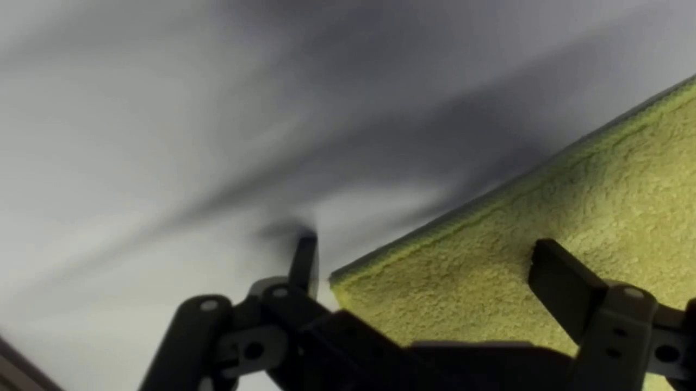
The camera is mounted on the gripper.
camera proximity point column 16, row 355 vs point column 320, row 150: point column 320, row 150
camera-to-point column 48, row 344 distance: 7.1 inches
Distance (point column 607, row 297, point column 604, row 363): 1.6 inches
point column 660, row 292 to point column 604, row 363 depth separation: 3.6 inches
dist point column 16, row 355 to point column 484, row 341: 8.4 inches
